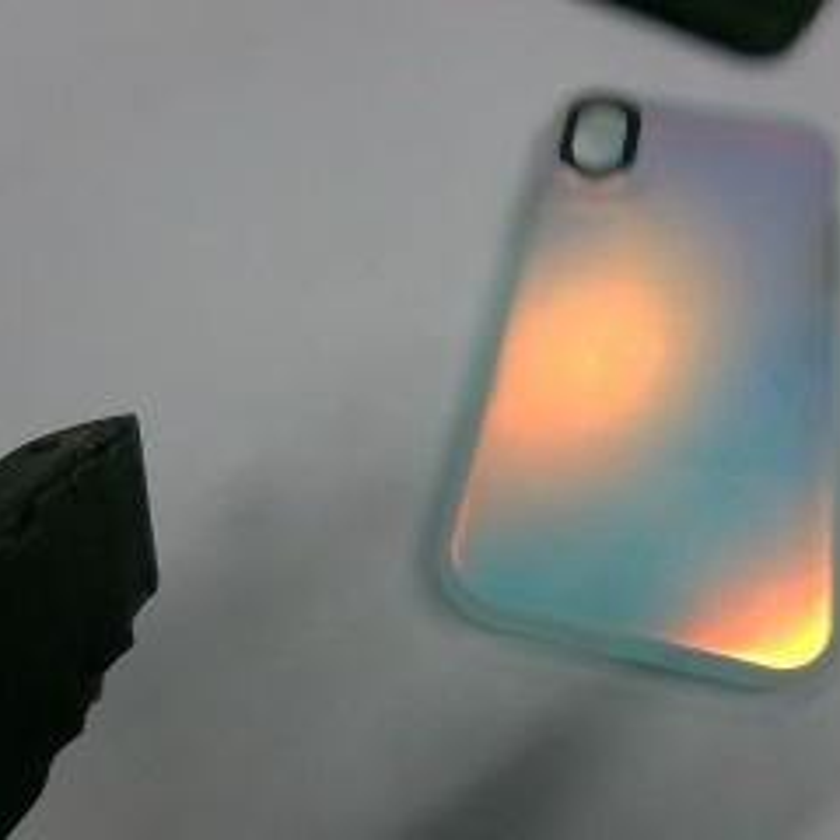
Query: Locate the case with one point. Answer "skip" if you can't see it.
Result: (649, 383)
